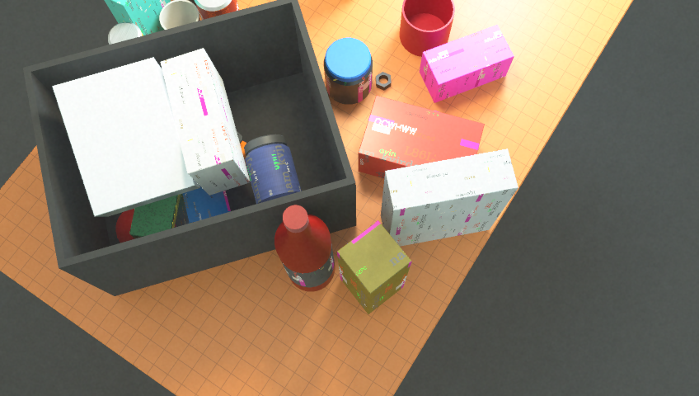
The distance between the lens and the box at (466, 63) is 115.6 centimetres.
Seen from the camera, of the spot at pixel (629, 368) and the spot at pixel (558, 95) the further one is the spot at pixel (629, 368).
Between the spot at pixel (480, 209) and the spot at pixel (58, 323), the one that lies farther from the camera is the spot at pixel (58, 323).
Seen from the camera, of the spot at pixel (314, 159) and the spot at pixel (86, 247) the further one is the spot at pixel (314, 159).
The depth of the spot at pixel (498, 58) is 115.9 centimetres.
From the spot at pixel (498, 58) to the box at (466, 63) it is 5.4 centimetres.
